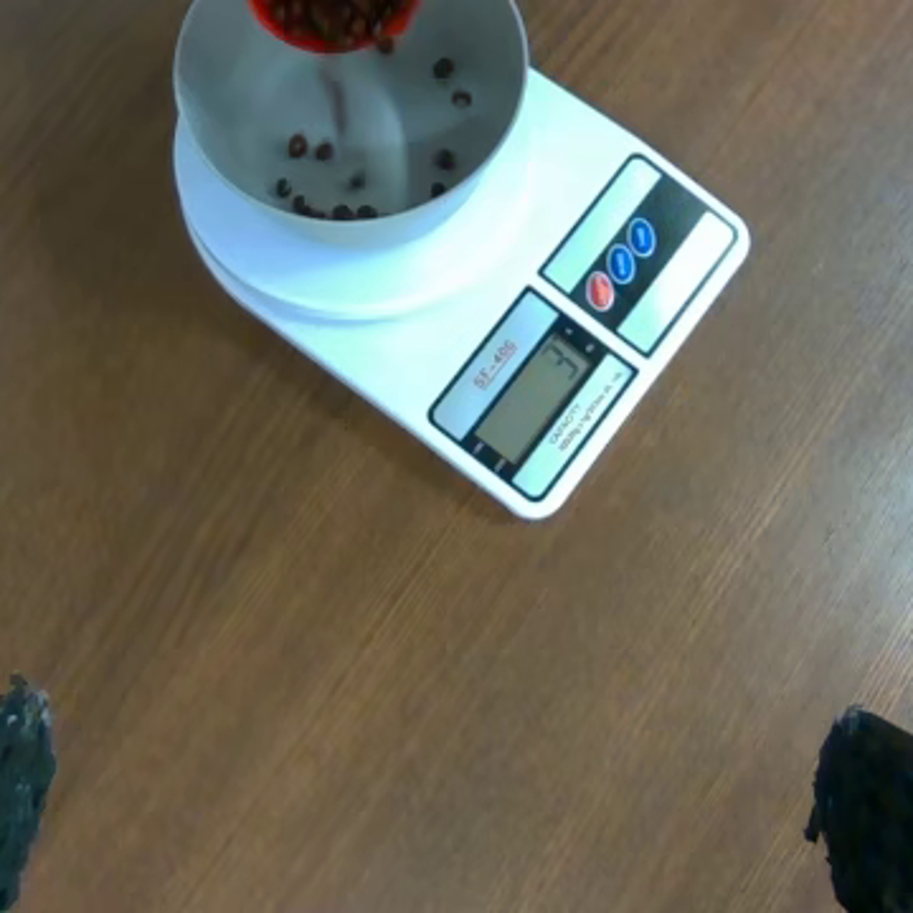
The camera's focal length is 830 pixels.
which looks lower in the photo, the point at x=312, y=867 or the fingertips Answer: The point at x=312, y=867
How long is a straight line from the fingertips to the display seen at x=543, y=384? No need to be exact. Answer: 24 cm
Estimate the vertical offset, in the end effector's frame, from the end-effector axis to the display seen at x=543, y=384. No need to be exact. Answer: 4 cm down
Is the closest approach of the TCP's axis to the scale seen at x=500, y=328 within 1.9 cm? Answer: No
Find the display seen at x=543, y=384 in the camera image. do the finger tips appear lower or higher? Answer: Lower
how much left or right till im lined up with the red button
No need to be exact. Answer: 6 cm right
